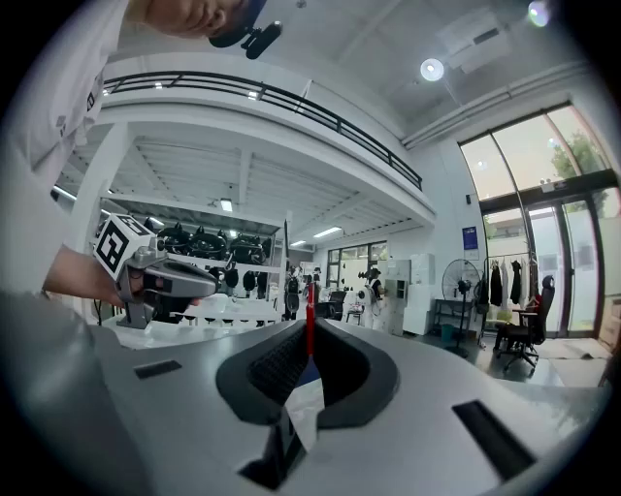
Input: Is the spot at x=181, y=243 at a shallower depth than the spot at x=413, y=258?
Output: Yes.
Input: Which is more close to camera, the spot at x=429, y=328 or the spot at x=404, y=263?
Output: spot at x=429, y=328
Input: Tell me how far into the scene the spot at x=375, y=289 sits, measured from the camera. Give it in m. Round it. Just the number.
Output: 3.1
